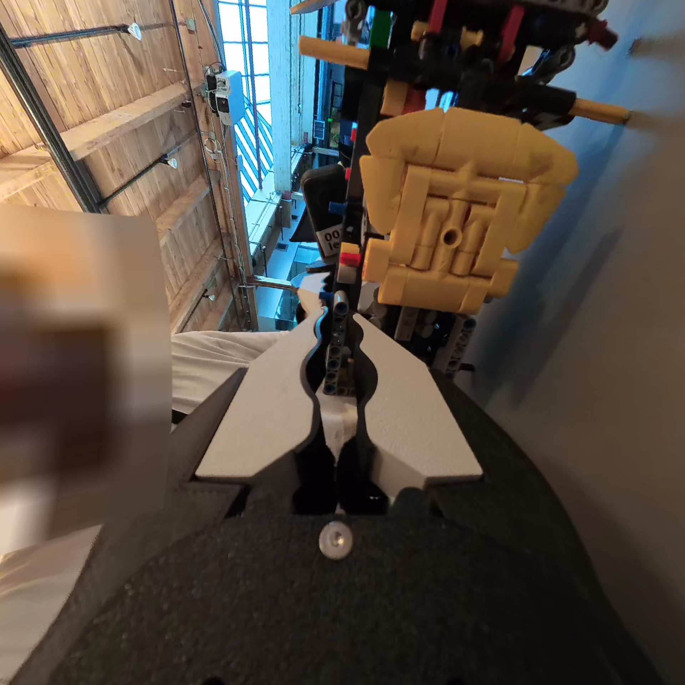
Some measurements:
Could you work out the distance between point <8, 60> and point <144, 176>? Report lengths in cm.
About 200.4 cm, straight-line.
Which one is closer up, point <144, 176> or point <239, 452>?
Point <239, 452> is closer.
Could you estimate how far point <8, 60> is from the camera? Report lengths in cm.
Around 183.2 cm.
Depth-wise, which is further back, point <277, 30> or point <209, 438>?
Point <277, 30>.
